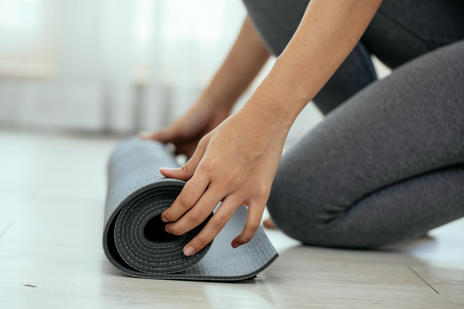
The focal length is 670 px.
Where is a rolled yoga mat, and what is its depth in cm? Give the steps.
Pixel: (147, 228)
Endpoints: (108, 182), (245, 278)
Span in the image = √((245 − 108)² + (278 − 182)²) = 167 px
Actual span ≈ 18.0 cm
Distance from the camera = focal length × actual span ÷ span in the image = 670 × 18.0 ÷ 167 = 72.2 cm
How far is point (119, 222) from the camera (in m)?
0.707
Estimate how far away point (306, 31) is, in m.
0.740
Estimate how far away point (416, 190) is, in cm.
87.9
